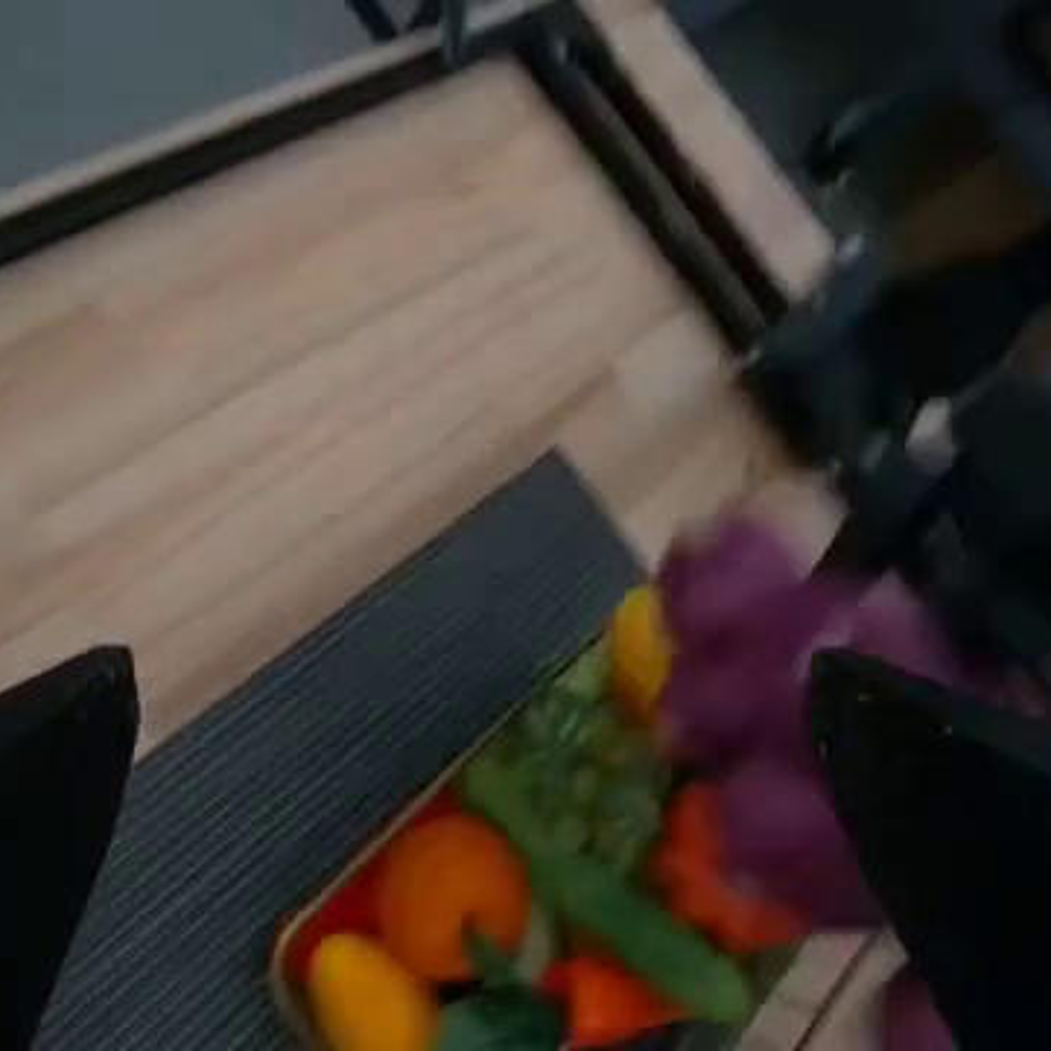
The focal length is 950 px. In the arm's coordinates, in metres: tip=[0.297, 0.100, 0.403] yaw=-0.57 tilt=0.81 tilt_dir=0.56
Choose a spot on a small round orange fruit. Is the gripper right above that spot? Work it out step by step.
Small round orange fruit: at (453, 877)
Spot straight below the gripper: (76, 853)
Offset right in the picture ≈ 0.160 m
Offset up in the picture ≈ -0.011 m
Picture right, in the arm's axes = (cos(yaw), sin(yaw)) = (cos(-0.57), sin(-0.57)) = (0.842, -0.540)
Picture up, in the arm's axes = (-sin(yaw), cos(yaw)) = (0.540, 0.842)
Move = offset right · picture right + offset up · picture up = 0.160 · (0.842, -0.540) + (-0.011) · (0.540, 0.842) = (0.129, -0.096) m
Target = tip + move = (0.297, 0.100) + (0.129, -0.096) = (0.426, 0.004) m
Distance to move = √(0.129² + (-0.096)²) = 0.161 m
Lined up (within 0.02 m)? 0.161 ≥ 0.02, so no
